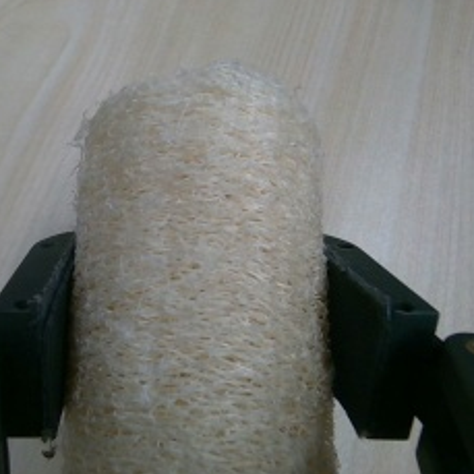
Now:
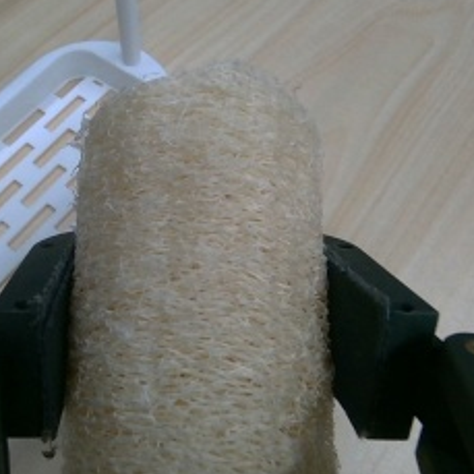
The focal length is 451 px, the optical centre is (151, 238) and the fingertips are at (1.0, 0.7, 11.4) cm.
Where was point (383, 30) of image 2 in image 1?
[14, 28]
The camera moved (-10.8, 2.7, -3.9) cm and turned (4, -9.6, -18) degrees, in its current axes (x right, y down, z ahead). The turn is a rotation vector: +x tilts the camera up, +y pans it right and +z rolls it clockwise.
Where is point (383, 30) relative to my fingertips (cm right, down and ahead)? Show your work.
Match in image 1: (14, 28)
Lens distortion: small
With the camera's turn undone = (14, 28) rotated by (-4, 9.6, 18) degrees = (157, 51)
Parallax in x = 157 - 383 = -226 px
Pixels from centre = 157 - 151 = 6 px
Depth = (focal length × move right - pixels from centre × move ahead) / parallax = (451 × (-10.8) - 6 × (-3.9)) / (-226) = (-4870.8 - (-23.4)) / (-226) = -4847.4 / (-226) = 21.4 cm
Right of the camera ≈ 11.1 cm
Down from the camera ≈ -10.1 cm
From the fingertips = (right, down, depth) - fingertips = (11.1, -10.1, 21.4) - (1.0, 0.7, 11.4) = (10.1, -10.8, 10.0) cm
If I closed now, would that point be between the fingertips? no
